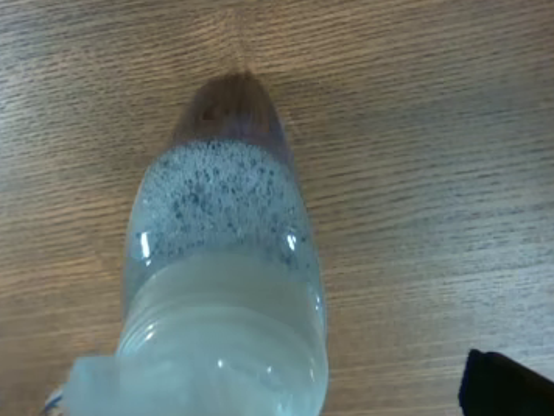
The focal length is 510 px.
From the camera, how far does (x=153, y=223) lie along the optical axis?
0.356 feet

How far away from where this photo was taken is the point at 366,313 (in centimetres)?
24.3

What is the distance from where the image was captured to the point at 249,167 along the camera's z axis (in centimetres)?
10.9

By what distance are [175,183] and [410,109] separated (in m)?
0.13

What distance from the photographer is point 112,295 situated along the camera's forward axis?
231 mm

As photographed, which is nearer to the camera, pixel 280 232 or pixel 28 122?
pixel 280 232

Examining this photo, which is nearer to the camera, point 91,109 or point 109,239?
point 91,109

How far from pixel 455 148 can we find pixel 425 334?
3.61 inches

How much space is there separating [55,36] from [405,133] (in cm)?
14.4

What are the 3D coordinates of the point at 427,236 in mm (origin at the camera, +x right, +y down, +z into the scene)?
(66, 12, 229)

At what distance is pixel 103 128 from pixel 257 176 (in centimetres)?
11.7

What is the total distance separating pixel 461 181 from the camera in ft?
0.72

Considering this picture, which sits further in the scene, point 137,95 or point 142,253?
point 137,95

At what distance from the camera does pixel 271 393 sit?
0.09 metres

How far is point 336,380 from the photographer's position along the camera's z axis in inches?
10.12

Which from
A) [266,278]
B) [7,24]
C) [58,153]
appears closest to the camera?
[266,278]

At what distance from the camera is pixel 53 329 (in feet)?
0.78

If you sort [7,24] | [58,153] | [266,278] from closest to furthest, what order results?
[266,278], [7,24], [58,153]

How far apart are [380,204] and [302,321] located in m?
0.13

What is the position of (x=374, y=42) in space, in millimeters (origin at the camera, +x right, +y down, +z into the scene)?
(37, -64, 195)

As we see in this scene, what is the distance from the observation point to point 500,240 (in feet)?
0.76

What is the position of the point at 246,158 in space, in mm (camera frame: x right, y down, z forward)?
(-7, -11, 109)

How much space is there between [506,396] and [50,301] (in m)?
0.20
